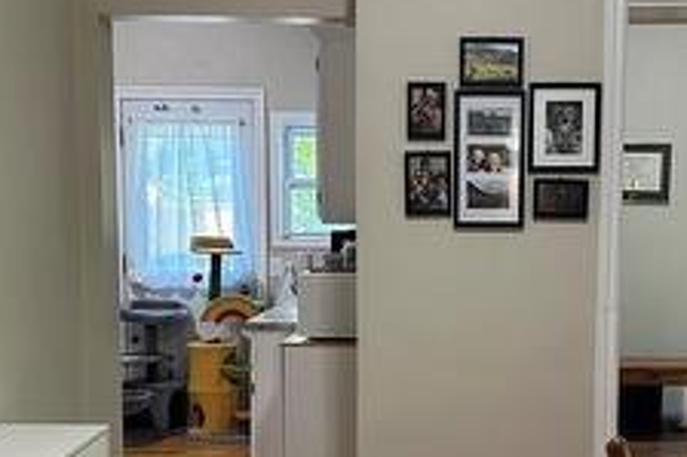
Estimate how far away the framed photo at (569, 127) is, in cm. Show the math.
Endpoints: (564, 83), (564, 172)
Physical size ≈ 28.3 cm
Size in the image = 172 - 83 = 89 px
Focal length ≈ 1000 px
Depth = focal length × physical size / size in the image = 1000 × 28.3 / 89 = 318.0 cm
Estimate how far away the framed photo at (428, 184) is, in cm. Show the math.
Endpoints: (428, 150), (428, 218)
Physical size ≈ 21.8 cm
Size in the image = 218 - 150 = 68 px
Depth = focal length × physical size / size in the image = 1000 × 21.8 / 68 = 320.6 cm
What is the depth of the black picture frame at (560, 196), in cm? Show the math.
Endpoints: (532, 199), (589, 199)
Physical size ≈ 18.3 cm
Size in the image = 589 - 532 = 57 px
Depth = focal length × physical size / size in the image = 1000 × 18.3 / 57 = 321.1 cm
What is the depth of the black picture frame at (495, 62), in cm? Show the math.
Endpoints: (458, 61), (525, 61)
Physical size ≈ 21.2 cm
Size in the image = 525 - 458 = 67 px
Depth = focal length × physical size / size in the image = 1000 × 21.2 / 67 = 316.4 cm
